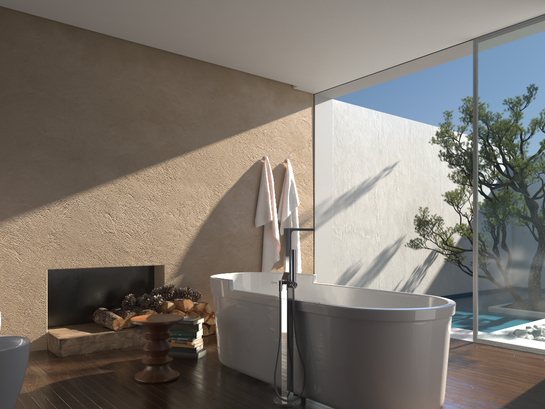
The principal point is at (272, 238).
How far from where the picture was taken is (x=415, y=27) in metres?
4.42

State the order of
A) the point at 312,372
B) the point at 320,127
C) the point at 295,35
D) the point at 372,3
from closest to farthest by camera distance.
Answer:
the point at 312,372 → the point at 372,3 → the point at 295,35 → the point at 320,127

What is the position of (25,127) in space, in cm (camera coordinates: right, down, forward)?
(-221, -100, 422)

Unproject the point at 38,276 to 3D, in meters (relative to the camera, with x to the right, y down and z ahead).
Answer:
(-2.13, 0.34, 4.28)

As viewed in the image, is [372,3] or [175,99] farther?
[175,99]

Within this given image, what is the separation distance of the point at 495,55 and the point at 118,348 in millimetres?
4499

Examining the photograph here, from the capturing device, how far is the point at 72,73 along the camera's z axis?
4.47 meters

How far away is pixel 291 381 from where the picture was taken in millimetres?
2926

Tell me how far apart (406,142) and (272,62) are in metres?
3.34

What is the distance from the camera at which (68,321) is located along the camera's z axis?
4.67 m

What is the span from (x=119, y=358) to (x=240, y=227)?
2234mm

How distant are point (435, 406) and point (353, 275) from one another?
14.1ft

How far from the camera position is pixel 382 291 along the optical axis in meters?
3.46

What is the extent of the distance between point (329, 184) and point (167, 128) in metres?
2.50

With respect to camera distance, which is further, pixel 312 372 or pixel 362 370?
pixel 312 372

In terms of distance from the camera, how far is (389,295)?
341 centimetres

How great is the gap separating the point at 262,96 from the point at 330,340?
13.0 feet

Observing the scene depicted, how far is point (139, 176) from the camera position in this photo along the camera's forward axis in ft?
16.0

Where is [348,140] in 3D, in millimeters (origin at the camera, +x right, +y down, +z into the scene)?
(1107, -1427, 6872)

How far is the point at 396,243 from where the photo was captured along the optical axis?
758 centimetres

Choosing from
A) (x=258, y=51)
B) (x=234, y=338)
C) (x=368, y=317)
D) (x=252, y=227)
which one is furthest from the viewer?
(x=252, y=227)

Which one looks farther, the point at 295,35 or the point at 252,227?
the point at 252,227

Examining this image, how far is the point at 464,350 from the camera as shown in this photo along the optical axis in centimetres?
429
